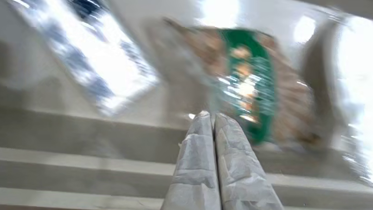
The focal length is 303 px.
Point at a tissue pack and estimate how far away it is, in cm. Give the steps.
Location: (87, 60)
Opposite edges: (59, 60), (116, 19)
Apparent span = sqrt((116 - 59)^2 + (60 - 19)^2) = 70 px
True span ≈ 9.4 cm
Depth = focal length * true span / apparent span = 303 * 9.4 / 70 = 40.7 cm
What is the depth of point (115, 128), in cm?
45.9
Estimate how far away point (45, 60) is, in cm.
44.0
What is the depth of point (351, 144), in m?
0.434
